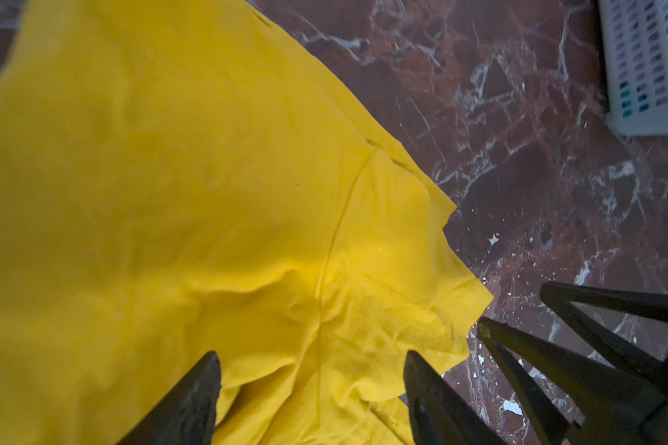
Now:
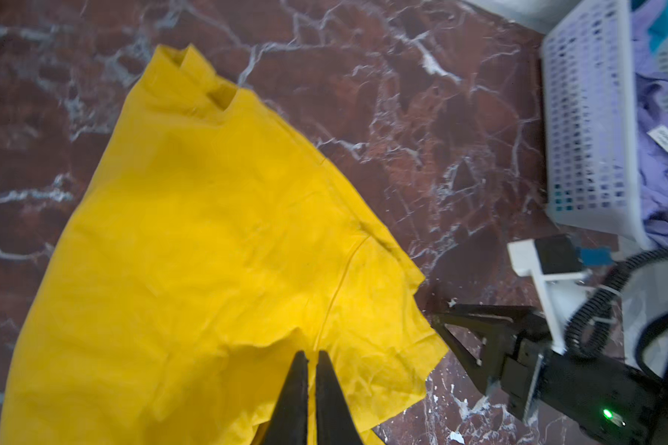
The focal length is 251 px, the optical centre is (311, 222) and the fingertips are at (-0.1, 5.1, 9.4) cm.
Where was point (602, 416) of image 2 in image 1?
out of view
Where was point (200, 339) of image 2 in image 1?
[161, 286]
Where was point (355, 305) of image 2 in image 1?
[367, 239]
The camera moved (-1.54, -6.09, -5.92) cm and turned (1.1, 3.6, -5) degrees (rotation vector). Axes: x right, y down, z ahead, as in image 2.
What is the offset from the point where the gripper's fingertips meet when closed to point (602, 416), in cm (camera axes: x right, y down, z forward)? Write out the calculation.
Same point in image 1: out of view, so can't triangulate
Depth by eye ~ 18.4 cm
Right of the camera ~ 21.5 cm
Down from the camera ~ 13.3 cm
Offset = (right, down, depth) - fingertips = (21.5, 13.3, 18.4) - (-0.1, 5.1, 9.4) = (21.6, 8.2, 9.0) cm
Would closing now pinch that exact spot? no
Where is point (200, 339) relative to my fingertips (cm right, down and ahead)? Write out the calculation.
Same point in image 1: (161, 286)
Lens distortion: small
Corrected for the turn = (161, 286) rotated by (-1.1, -3.6, 5) degrees = (132, 279)
Parallax in x = 132 - 200 = -68 px
Pixels from centre = 132 - 311 = -179 px
Depth = (focal length * move right - pixels from centre * move ahead) / parallax = (251 * (-1.54) - (-179) * (-5.92)) / (-68) = (-386.54 - 1059.68) / (-68) = -1446.22 / (-68) = 21.3 cm
Right of the camera ~ -9.4 cm
Down from the camera ~ 9.3 cm
Offset = (right, down, depth) - fingertips = (-9.4, 9.3, 21.3) - (-0.1, 5.1, 9.4) = (-9.3, 4.2, 11.9) cm
Would closing now pinch that exact spot? no
